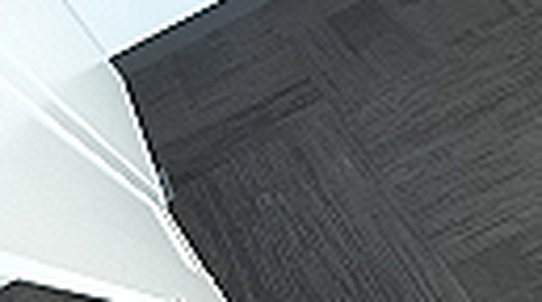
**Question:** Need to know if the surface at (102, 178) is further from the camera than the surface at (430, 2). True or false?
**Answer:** False.

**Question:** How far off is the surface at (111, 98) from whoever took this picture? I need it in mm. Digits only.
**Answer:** 980

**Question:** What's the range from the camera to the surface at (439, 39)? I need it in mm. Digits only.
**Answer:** 1146

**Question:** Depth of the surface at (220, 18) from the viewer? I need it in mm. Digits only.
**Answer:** 1336

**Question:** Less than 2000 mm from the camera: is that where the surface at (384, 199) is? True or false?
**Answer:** True.

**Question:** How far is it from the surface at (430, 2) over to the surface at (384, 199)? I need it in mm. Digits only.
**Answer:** 697

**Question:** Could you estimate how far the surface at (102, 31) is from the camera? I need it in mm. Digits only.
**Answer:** 1154

